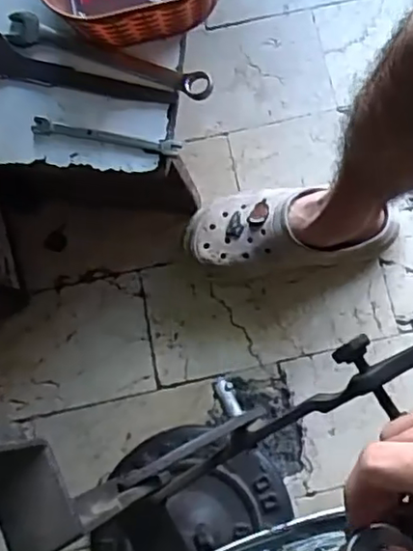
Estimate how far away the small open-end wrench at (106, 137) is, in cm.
54.5
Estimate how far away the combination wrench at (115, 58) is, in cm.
56.1
